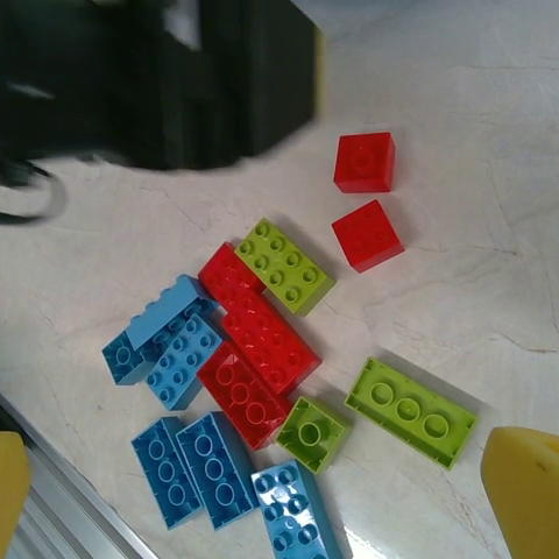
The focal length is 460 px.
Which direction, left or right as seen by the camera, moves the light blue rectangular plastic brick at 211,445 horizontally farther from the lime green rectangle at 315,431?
left
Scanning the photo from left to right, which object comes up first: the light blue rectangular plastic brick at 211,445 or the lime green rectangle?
the light blue rectangular plastic brick
